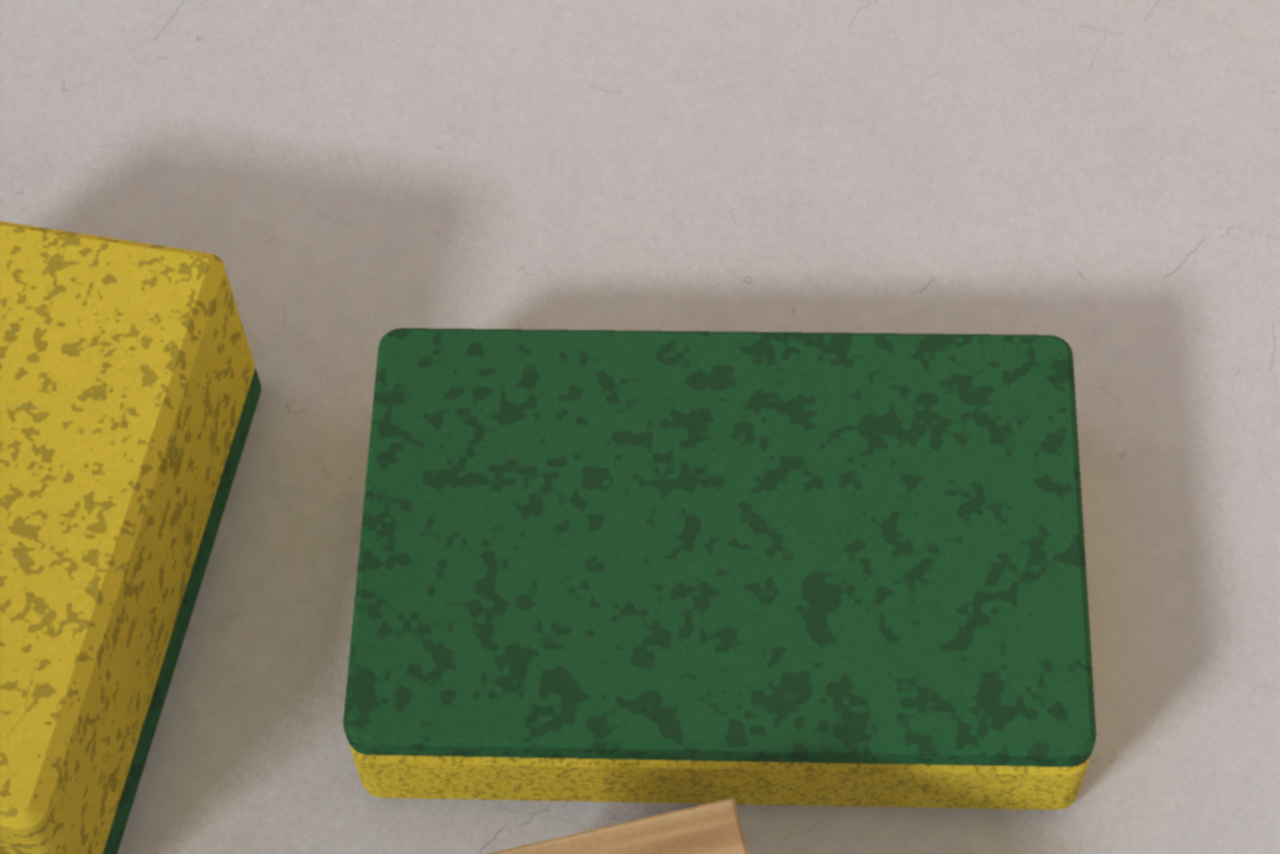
Q1. camera to the sponge located at (722, 570) distance pls
Answer in a sentence.
A1. The camera is 0.382 m from the sponge located at (722, 570).

Q2. Depth to the spot at pixel (1009, 749), please. Tell me briefly.
A2. Roughly 0.367 m.

Q3. Estimate how far from the lens the spot at pixel (906, 498) is. Tell me briefly.
A3. 0.387 m, roughly.

Q4. Give me the range from the camera to the spot at pixel (73, 815). Answer in a sentence.
A4. The camera is 0.364 m from the spot at pixel (73, 815).

Q5. What depth would a depth sensor at the camera report for the spot at pixel (1018, 540)? Tell me briefly.
A5. Depth: 0.383 m.

